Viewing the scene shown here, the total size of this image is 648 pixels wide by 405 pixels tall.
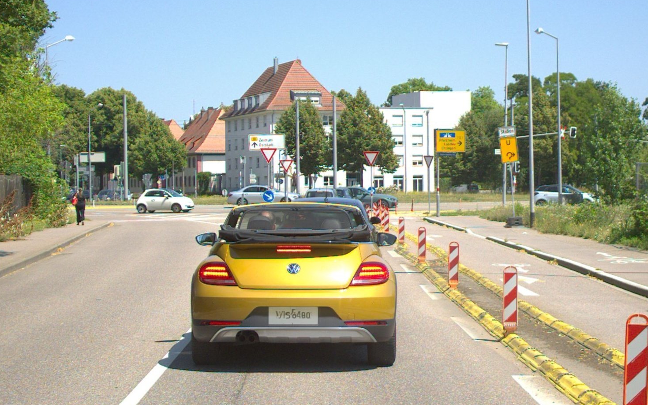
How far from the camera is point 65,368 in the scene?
13.8m

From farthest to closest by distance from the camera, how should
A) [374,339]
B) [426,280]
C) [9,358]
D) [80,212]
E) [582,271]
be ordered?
[80,212] > [582,271] > [426,280] > [9,358] > [374,339]

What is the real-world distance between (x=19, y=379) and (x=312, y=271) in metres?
2.79

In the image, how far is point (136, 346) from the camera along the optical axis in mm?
15528

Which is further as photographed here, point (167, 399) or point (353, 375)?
point (353, 375)

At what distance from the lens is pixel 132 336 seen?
1649cm

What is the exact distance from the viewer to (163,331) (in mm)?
17165

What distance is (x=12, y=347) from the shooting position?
15639 mm

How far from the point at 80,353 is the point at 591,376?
5071 millimetres

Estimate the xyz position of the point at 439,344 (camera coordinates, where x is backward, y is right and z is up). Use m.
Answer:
(-15.64, 1.19, -1.47)

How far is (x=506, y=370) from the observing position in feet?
44.2

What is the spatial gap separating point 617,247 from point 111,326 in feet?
64.6

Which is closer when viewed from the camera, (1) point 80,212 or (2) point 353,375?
(2) point 353,375

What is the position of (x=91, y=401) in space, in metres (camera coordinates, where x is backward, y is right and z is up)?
(-11.49, -1.77, -1.50)

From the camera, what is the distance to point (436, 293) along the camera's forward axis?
23.1m

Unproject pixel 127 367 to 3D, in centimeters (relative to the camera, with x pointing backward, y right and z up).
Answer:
(-1367, -178, -148)

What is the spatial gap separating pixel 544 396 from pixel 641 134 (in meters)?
64.8

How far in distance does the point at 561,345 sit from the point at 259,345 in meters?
4.35

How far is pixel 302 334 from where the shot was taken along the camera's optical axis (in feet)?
39.2

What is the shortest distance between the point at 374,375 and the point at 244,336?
4.33ft

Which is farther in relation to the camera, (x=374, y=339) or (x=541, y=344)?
(x=541, y=344)

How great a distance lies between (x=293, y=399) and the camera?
11471 millimetres

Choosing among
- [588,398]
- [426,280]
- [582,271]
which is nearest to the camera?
[588,398]
